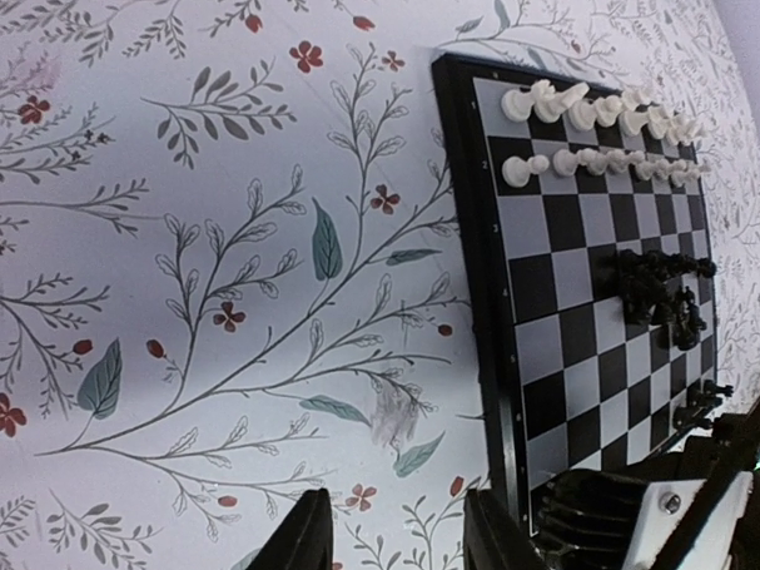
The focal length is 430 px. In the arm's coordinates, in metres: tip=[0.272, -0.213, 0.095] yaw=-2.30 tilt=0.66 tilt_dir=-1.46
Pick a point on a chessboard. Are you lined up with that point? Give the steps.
Chessboard: pixel (582, 388)
Going straight down, the gripper lands at: (302, 419)
Offset right in the image ~ 0.157 m
Offset up in the image ~ -0.002 m
Image right, in the arm's axes = (cos(yaw), sin(yaw)) = (cos(-2.30), sin(-2.30)) = (-0.666, -0.746)
Image up, in the arm's axes = (-sin(yaw), cos(yaw)) = (0.746, -0.666)
Move = offset right * image right + offset up * image up = 0.157 * (-0.666, -0.746) + (-0.002) * (0.746, -0.666) = (-0.106, -0.116) m
New position = tip + move = (0.272, -0.213) + (-0.106, -0.116) = (0.166, -0.329) m
Distance to move = sqrt((-0.106)**2 + (-0.116)**2) = 0.157 m
Lined up (within 0.02 m)? 0.157 >= 0.02, so no
